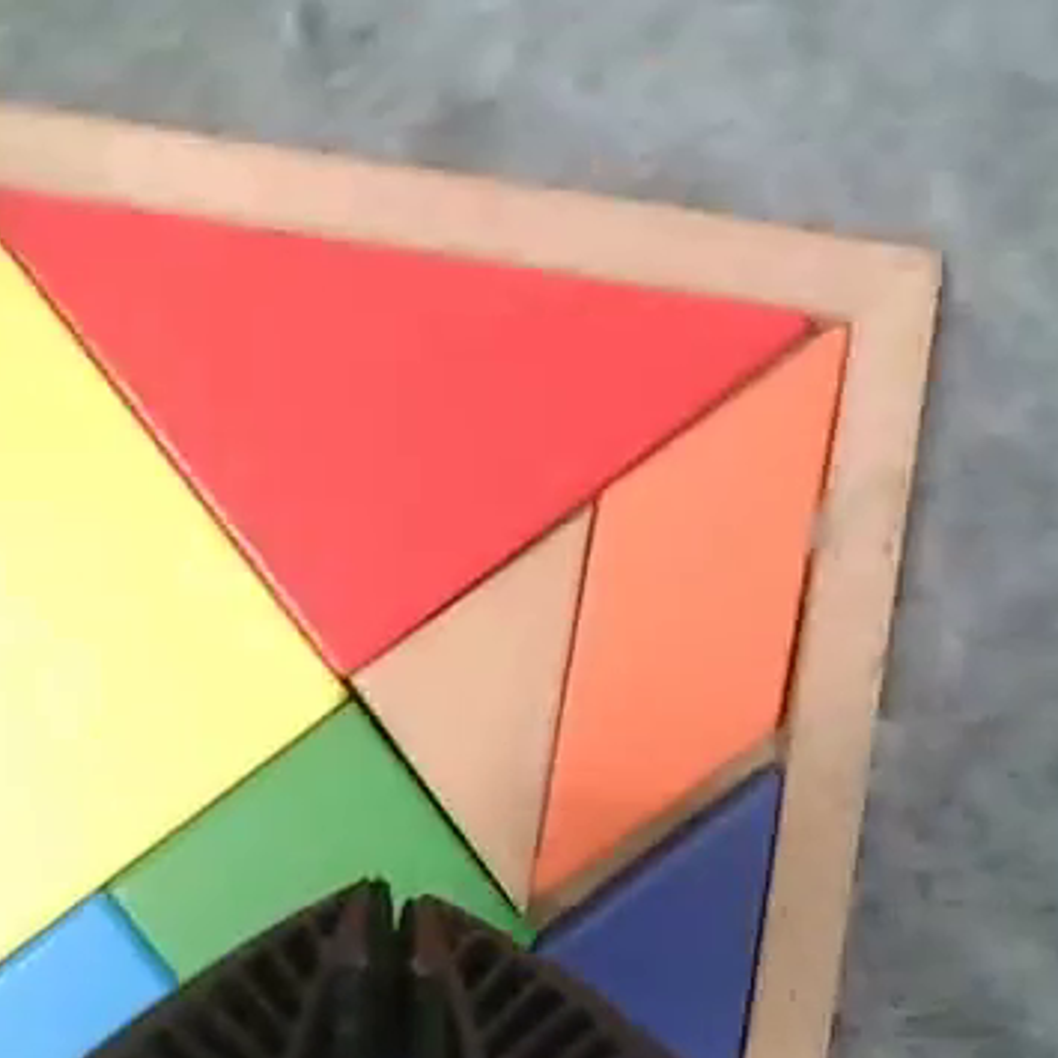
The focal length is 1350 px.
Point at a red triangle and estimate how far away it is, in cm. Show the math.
Location: (406, 418)
Edges: (331, 667), (393, 249)
Size in pixels = sqrt((393 - 331)^2 + (667 - 249)^2) = 423 px
Actual size: about 4.9 cm
Distance from the camera = focal length * actual size / size in pixels = 1350 * 4.9 / 423 = 15.6 cm
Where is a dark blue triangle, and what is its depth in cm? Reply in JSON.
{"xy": [672, 907], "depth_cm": 16.0}
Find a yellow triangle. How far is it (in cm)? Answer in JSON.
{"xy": [81, 683], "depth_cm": 15.8}
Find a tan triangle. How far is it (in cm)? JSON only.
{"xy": [481, 716], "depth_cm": 15.8}
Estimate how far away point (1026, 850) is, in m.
0.173
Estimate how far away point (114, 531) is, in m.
0.157
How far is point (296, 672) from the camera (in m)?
0.158
